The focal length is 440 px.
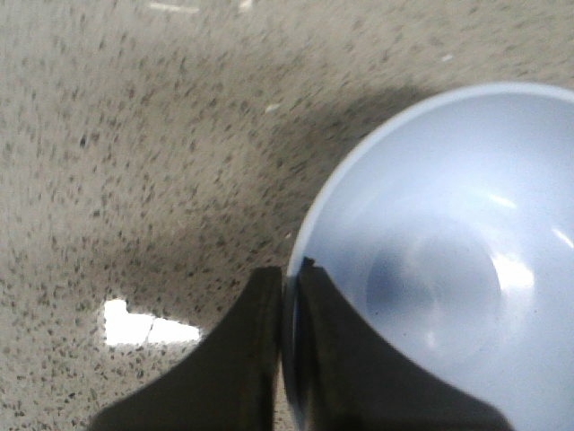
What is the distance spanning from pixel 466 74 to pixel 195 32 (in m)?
0.118

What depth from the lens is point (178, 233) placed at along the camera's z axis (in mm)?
178

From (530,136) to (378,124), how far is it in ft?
0.198

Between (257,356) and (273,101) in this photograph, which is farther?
(273,101)

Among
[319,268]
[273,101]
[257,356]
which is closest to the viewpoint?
[257,356]

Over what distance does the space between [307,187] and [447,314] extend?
0.075 meters

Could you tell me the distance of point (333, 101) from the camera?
0.188 m

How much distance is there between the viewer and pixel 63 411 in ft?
0.560

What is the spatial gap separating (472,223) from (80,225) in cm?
15.4

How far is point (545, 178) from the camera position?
0.158 metres

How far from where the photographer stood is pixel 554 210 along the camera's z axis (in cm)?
16.3

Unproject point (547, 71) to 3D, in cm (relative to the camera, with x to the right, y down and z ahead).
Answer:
(11.7, -5.6, 19.9)

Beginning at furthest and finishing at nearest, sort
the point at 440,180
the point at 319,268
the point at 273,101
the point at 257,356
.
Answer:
1. the point at 273,101
2. the point at 440,180
3. the point at 319,268
4. the point at 257,356

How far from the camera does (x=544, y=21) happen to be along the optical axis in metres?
0.200

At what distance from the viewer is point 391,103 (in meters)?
0.191

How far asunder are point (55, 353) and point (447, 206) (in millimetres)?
162

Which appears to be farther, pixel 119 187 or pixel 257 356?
pixel 119 187

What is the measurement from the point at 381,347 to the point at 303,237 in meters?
0.049

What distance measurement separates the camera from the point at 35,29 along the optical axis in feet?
0.576

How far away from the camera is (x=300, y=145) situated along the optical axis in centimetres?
18.5

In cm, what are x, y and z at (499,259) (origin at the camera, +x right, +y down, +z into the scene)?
(8.3, 2.5, 17.5)

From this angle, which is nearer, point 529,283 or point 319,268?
point 319,268

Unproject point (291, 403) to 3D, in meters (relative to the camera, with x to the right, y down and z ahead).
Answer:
(0.001, 0.049, 0.105)
